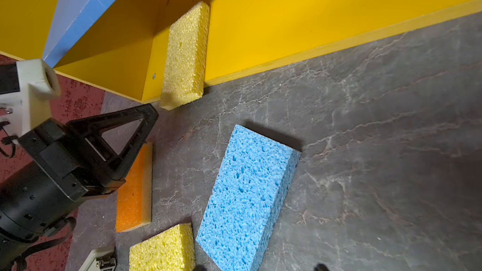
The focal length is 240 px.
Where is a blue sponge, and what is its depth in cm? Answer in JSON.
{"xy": [256, 171], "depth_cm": 21.3}
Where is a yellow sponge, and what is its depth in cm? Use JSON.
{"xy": [188, 39], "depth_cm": 31.1}
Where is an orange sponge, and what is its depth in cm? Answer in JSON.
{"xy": [133, 205], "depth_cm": 33.4}
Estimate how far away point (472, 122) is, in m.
0.14
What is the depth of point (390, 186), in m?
0.15
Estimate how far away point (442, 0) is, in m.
0.15
